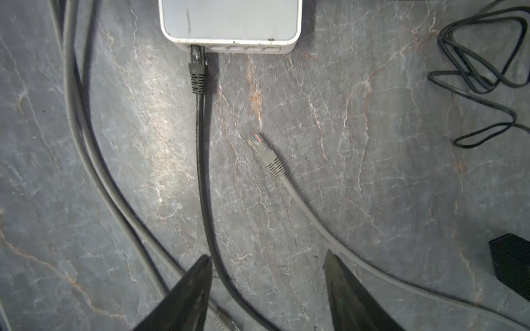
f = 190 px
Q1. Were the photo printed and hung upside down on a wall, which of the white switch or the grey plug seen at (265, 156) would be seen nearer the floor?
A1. the white switch

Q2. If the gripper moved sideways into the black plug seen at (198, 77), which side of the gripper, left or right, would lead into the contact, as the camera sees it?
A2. left

